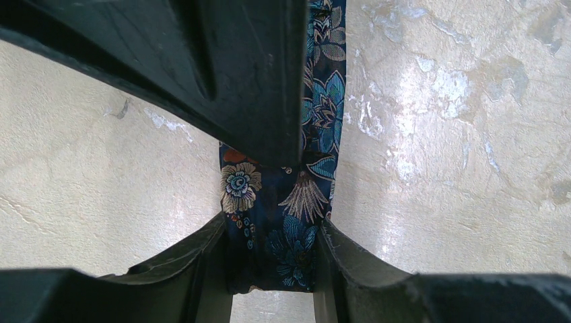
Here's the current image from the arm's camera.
depth from camera for the surface at (380, 140)
Answer in centimetres. Roughly is fine. Return JSON.
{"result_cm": 15}

How far off is the surface at (491, 64) from whoever took this picture? Answer in centimetres. Roughly is fine. Return JSON.
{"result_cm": 14}

Let me know the depth of the surface at (38, 259). Answer in centimetres. Roughly is fine. Return JSON.
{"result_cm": 16}

Now determine: the surface at (308, 175) or the surface at (351, 130), which is farther from the camera? Return JSON.
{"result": "surface at (351, 130)"}

Checking: how far is the surface at (308, 175) from the surface at (38, 259)? Answer in centimetres. Roughly is fine. Return JSON.
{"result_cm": 17}

what is distance between the surface at (351, 130) and the surface at (334, 117)
Answer in centimetres. Roughly is fine. Return JSON.
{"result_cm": 3}

